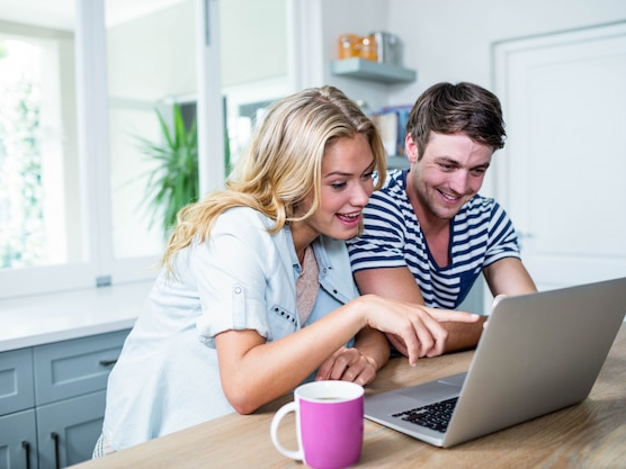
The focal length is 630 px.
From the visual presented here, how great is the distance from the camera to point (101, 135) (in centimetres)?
269

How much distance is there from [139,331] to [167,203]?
1.91m

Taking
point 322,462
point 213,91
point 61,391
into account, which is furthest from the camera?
point 213,91

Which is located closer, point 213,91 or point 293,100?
point 293,100

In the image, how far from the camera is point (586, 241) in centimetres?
347

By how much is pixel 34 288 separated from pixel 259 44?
1794mm

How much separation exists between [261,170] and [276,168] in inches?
1.4

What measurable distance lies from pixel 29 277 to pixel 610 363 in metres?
2.12

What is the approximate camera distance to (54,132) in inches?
103

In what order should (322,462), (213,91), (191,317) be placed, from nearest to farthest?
1. (322,462)
2. (191,317)
3. (213,91)

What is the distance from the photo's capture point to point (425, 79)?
12.9 feet

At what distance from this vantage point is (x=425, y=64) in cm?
394

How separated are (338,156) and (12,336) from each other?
113cm

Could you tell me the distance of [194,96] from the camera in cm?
320

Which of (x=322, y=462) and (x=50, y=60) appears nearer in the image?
(x=322, y=462)

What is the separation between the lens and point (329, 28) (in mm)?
3599

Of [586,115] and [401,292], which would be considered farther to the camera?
[586,115]

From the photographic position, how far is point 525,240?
3.69m

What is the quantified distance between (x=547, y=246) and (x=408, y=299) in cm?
256

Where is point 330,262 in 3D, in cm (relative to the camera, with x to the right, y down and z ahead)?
(4, 6, 133)

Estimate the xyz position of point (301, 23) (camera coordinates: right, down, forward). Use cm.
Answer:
(-7, -120, 361)

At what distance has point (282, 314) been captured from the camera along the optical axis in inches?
46.1

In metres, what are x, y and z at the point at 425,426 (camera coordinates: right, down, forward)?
(0.15, 0.26, 0.84)
